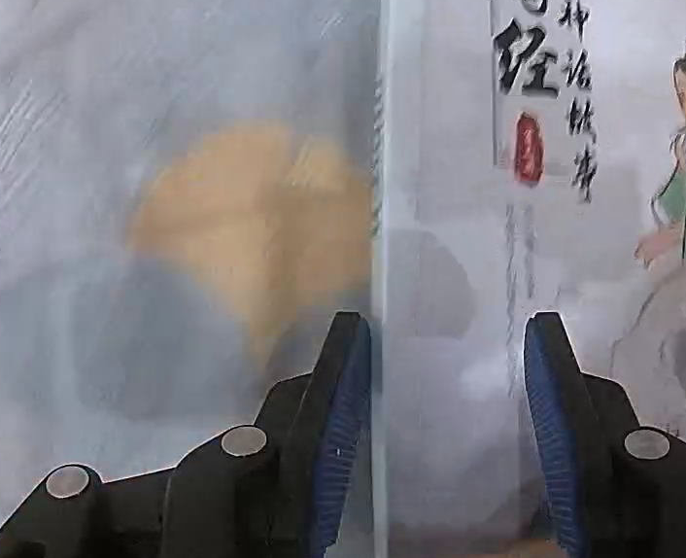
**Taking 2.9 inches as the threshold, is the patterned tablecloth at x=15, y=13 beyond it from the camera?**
Yes

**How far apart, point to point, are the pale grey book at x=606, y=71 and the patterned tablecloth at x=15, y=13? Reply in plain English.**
Roughly 6.0 inches.

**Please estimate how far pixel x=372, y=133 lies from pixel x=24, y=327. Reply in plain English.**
Straight line: 3.5 inches.

